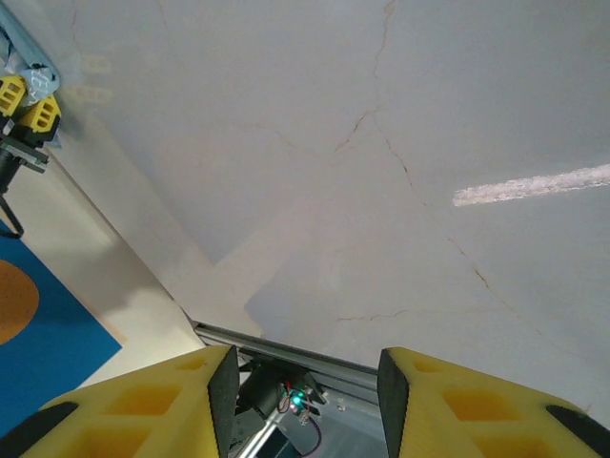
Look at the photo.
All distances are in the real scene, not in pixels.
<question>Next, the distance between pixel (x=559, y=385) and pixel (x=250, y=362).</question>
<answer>50.2 cm</answer>
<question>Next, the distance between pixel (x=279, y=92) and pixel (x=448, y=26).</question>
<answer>10.3 cm</answer>
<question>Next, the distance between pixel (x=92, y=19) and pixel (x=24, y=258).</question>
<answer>54.7 cm</answer>
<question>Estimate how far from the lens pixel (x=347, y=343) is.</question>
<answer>37.0 cm</answer>
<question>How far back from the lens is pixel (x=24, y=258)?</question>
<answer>66.8 cm</answer>
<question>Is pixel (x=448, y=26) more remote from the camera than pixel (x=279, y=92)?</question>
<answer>no</answer>
